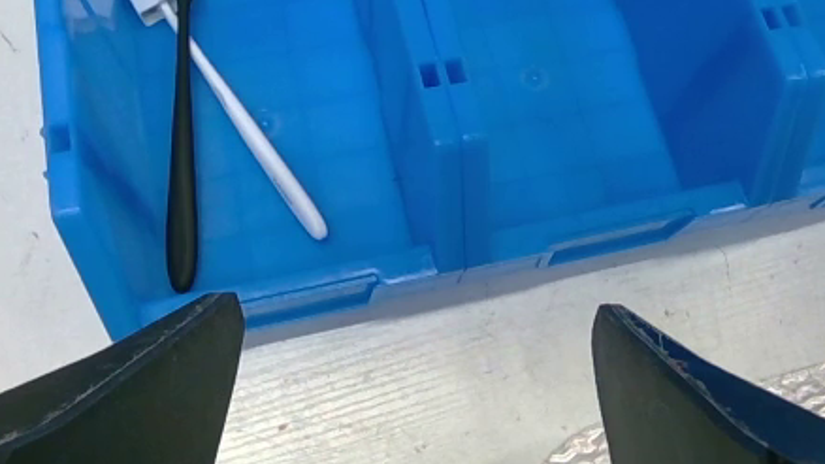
I need the approach-axis distance from the fingertips to the slim black toothbrush. (Unit: centimetres)
16.6 cm.
I need the approach-axis distance from the fingertips to the blue three-compartment plastic bin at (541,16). (Unit: centimetres)
29.2 cm.
Is the slim black toothbrush left or right of the gripper, and by how much? (Unit: centimetres)
Left by 12.7 cm.
Do I correct left or right to get aligned with the blue three-compartment plastic bin?
Right.
